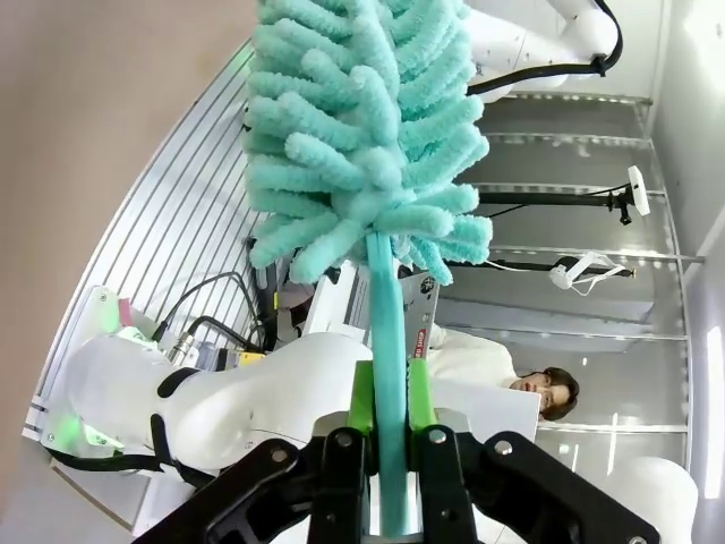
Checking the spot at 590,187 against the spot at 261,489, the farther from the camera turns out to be the spot at 590,187.
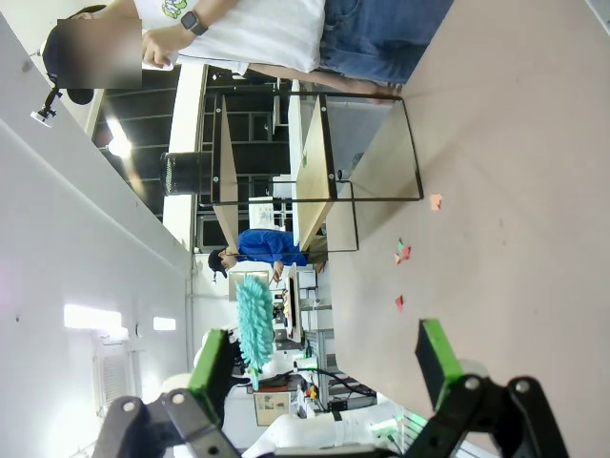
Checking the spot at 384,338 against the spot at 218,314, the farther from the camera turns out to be the spot at 218,314.
